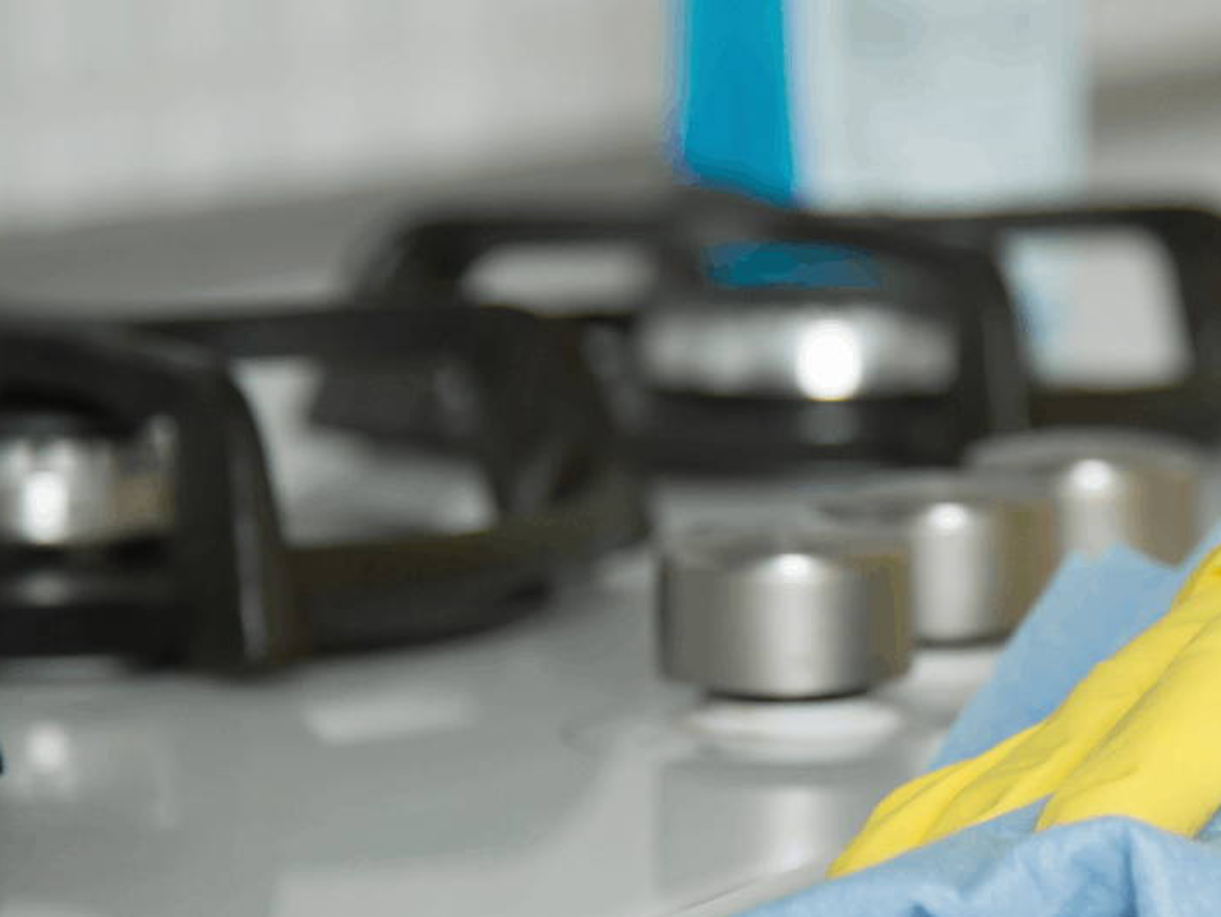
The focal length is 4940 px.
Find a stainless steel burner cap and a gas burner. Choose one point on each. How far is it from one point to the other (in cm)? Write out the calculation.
Stainless steel burner cap: at (792, 348), depth: about 112.2 cm
Gas burner: at (839, 329), depth: about 112.2 cm
Difference across the image: about 1.2 cm
Depth difference = 112.2 - 112.2 = 0.0 cm
Distance = sqrt(difference across the image^2 + depth difference^2) = sqrt(1.2^2 + 0.0^2) = 1.2 cm
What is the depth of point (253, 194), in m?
1.48
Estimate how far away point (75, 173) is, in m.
1.42
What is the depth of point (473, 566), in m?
0.95
